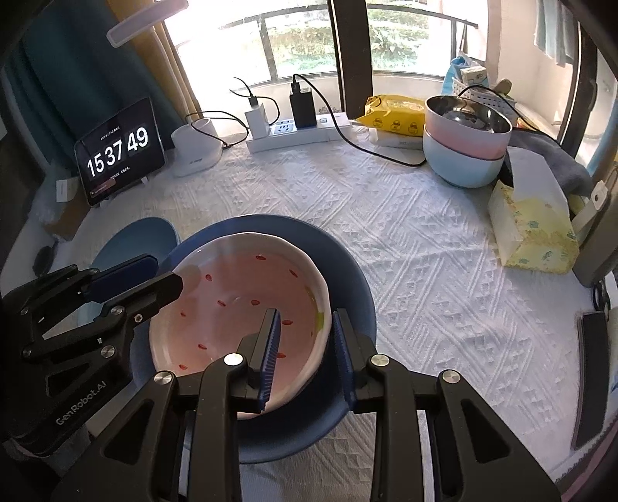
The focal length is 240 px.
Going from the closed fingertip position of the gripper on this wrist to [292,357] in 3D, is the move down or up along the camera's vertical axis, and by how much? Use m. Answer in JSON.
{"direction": "down", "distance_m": 0.036}

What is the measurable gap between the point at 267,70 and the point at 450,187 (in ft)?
6.143

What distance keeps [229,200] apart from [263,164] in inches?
3.55

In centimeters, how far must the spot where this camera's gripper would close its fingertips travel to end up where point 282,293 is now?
4.7

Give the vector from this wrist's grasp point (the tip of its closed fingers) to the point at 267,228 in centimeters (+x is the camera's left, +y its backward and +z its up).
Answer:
(2.9, -4.2, 5.4)

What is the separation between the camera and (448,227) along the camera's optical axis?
0.237m

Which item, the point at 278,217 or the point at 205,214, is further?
the point at 205,214

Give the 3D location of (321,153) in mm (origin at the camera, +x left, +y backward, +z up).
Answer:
(-25, -361, 160)

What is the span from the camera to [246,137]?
0.428 meters

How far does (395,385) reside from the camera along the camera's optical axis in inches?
2.53

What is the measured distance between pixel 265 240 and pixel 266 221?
0.021m

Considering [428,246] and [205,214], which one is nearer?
[428,246]

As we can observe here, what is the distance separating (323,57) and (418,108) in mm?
1647

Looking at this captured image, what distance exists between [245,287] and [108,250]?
26.0 cm

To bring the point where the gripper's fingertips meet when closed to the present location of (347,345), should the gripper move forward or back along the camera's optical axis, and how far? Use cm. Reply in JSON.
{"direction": "back", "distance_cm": 4.0}

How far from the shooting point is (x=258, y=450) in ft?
0.278

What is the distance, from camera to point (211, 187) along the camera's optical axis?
0.355 meters

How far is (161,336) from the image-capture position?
0.436ft

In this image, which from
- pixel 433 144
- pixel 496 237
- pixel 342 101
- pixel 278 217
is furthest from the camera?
pixel 342 101

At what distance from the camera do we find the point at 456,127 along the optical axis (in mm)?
192

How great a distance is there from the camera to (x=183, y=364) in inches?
5.30

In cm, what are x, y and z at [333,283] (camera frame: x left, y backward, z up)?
(-1.6, -13.8, -1.8)

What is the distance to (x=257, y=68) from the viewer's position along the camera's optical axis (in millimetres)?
1447

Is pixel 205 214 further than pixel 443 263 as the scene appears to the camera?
Yes

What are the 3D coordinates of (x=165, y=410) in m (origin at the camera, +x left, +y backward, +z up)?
(0.042, -0.050, -0.048)

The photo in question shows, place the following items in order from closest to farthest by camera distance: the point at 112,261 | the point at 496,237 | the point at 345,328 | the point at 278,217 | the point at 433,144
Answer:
the point at 345,328 → the point at 278,217 → the point at 496,237 → the point at 433,144 → the point at 112,261
